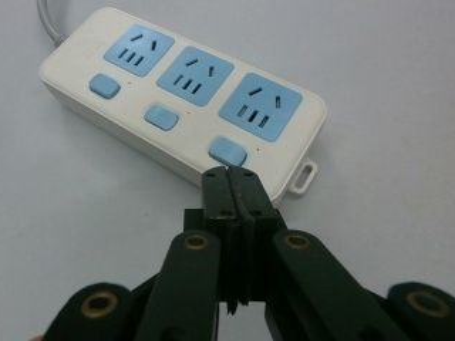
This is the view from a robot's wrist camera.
What is the distance between the camera and the blue switch button at 225,151?
a: 5 centimetres
b: 15 centimetres
c: 3 centimetres
d: 9 centimetres
b

What is the distance between the camera and the power strip at 209,114?
a: 16 centimetres
b: 10 centimetres
a

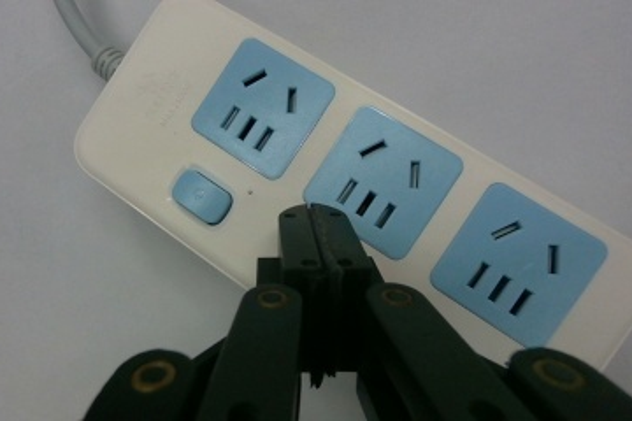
What is the distance between the camera and the power strip at 230,132?
a: 19 centimetres
b: 12 centimetres
b

What is the distance between the camera and the blue switch button at 206,199?
a: 7 centimetres
b: 12 centimetres
b

